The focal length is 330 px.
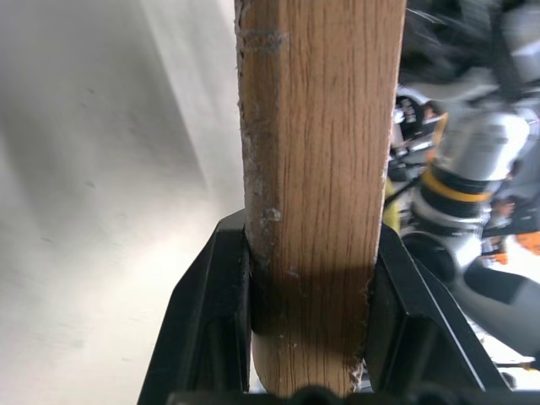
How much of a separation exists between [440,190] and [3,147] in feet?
0.96

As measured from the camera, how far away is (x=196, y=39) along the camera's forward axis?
244 mm

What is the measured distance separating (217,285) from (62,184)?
0.355 ft

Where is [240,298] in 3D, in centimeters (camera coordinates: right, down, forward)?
(-0.5, 1.7, 6.1)

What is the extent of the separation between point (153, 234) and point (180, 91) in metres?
0.10

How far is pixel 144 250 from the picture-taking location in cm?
16.7

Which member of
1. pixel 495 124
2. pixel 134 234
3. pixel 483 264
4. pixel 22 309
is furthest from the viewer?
pixel 483 264

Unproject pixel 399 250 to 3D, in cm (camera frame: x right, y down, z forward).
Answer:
(2.8, 1.0, 7.2)

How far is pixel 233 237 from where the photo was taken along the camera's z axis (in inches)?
3.03

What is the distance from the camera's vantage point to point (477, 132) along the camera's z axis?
0.24 meters

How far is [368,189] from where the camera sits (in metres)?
0.06

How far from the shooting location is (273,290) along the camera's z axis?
0.07 meters

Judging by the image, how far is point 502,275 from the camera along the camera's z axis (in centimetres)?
30.6

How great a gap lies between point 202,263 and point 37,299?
9.0 cm

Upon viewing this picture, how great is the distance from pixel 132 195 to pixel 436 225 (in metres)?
0.25

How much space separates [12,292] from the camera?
0.11 m

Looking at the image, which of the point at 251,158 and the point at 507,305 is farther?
the point at 507,305

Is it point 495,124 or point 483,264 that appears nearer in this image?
point 495,124

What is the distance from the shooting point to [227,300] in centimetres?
6.0

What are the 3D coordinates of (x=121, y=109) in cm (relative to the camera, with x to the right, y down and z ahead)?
(-7.7, -4.9, 17.2)

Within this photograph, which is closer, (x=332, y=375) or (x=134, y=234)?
(x=332, y=375)

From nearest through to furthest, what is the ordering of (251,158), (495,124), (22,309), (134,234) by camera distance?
(251,158) → (22,309) → (134,234) → (495,124)
